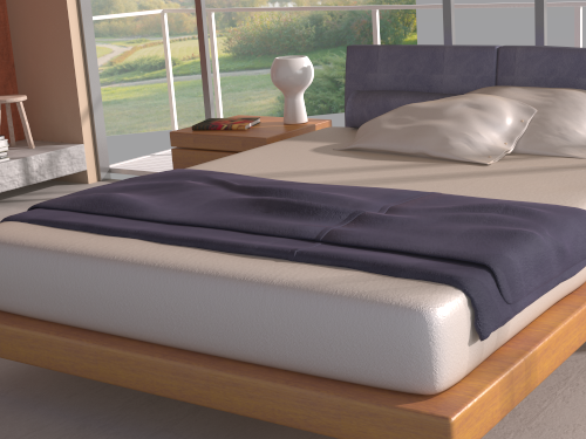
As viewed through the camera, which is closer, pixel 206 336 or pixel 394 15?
pixel 206 336

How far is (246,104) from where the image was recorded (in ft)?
80.4

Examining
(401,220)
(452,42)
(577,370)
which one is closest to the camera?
(401,220)

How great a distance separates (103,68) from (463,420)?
71.7ft

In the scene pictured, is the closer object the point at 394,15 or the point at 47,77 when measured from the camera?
the point at 47,77

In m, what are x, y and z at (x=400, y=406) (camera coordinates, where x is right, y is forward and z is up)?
(0.27, 2.58, -0.47)

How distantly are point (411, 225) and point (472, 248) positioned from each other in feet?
1.03

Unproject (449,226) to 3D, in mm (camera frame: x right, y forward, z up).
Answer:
(468, 3080, -21)

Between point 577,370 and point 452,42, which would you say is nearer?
point 577,370

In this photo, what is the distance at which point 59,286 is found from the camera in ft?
10.8

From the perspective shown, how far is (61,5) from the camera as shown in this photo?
682 centimetres

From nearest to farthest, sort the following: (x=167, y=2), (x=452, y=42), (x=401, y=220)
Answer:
(x=401, y=220) → (x=452, y=42) → (x=167, y=2)

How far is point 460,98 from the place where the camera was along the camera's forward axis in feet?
14.5

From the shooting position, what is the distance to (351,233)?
10.1 feet

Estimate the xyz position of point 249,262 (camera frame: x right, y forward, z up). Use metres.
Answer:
(-0.12, 2.98, -0.12)

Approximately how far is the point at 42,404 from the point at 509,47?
2581mm

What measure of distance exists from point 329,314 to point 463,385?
0.39 m

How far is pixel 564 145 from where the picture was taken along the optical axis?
13.6ft

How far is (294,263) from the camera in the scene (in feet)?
9.63

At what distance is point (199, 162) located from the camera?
533 centimetres

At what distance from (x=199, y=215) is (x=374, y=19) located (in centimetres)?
337

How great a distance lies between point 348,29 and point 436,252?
73.4 ft

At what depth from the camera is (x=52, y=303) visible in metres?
3.33
